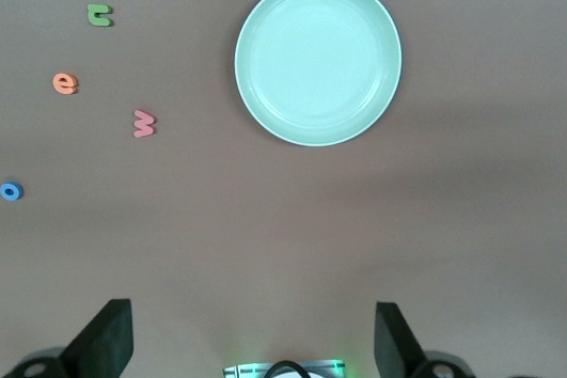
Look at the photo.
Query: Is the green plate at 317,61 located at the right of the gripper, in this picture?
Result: Yes
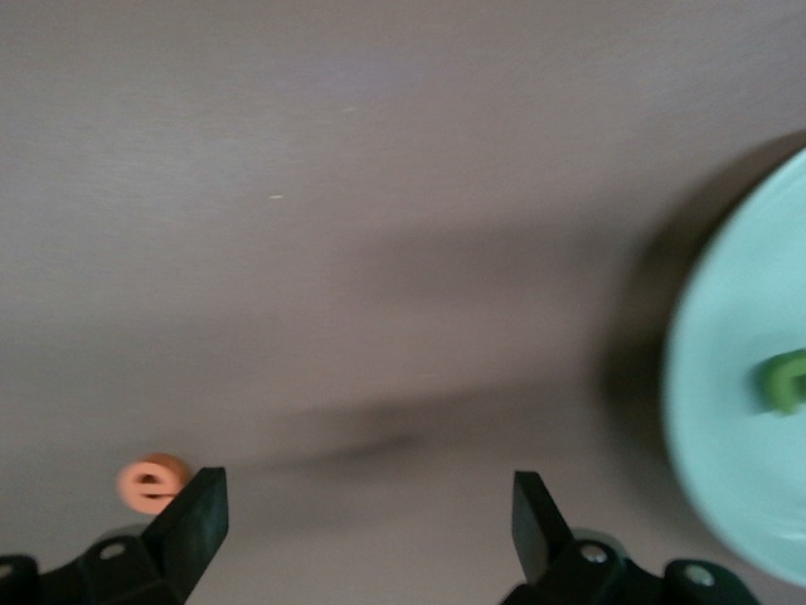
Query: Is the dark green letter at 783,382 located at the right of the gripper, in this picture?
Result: Yes
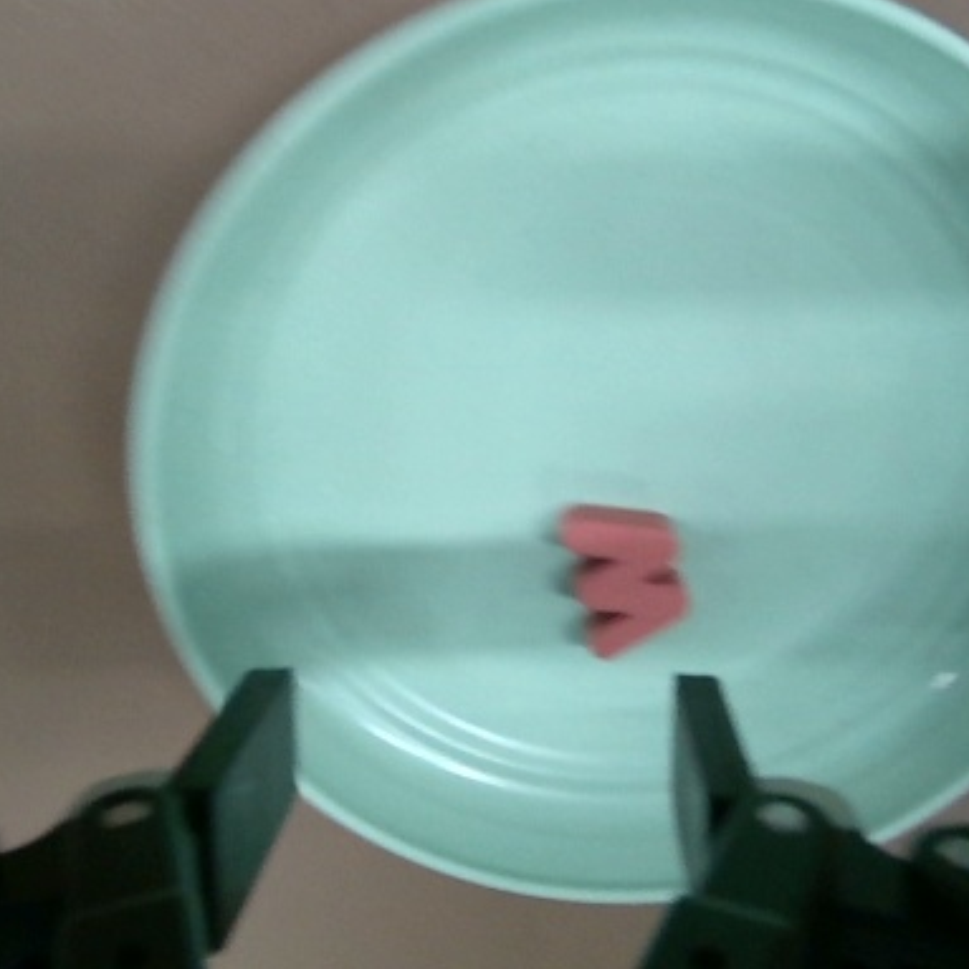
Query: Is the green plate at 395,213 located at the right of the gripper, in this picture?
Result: No
